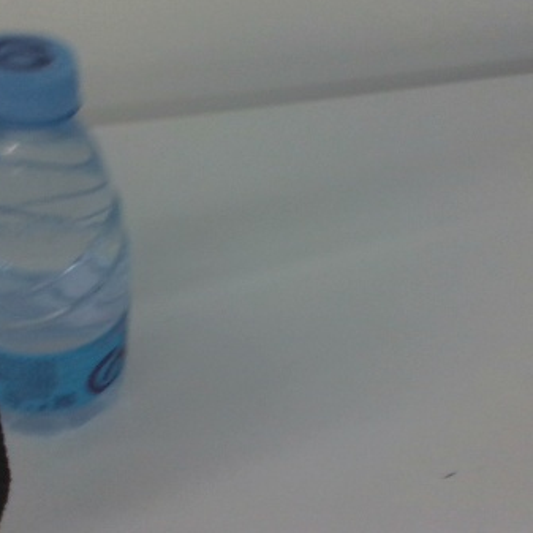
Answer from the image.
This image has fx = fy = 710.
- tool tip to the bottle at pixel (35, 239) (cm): 14.5
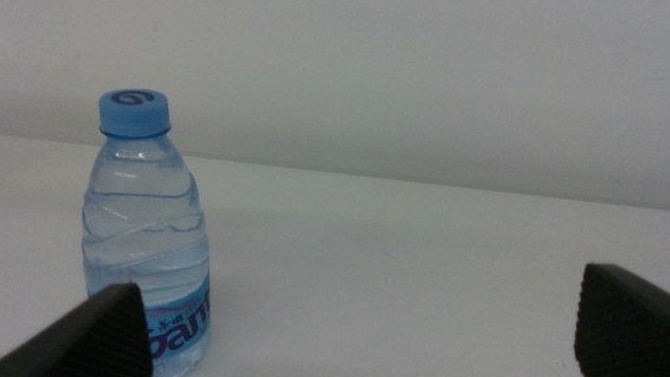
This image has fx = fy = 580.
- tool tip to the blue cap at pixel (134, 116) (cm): 19.0
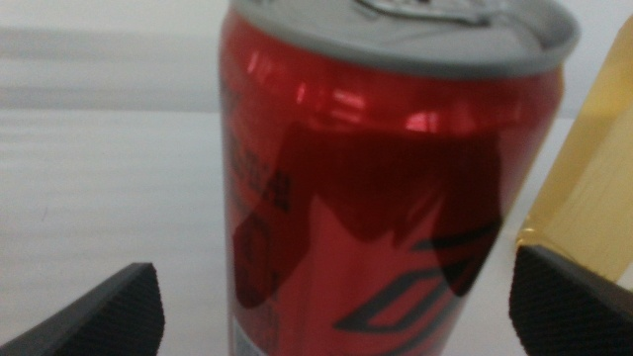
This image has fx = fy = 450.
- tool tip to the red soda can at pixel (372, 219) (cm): 13.3
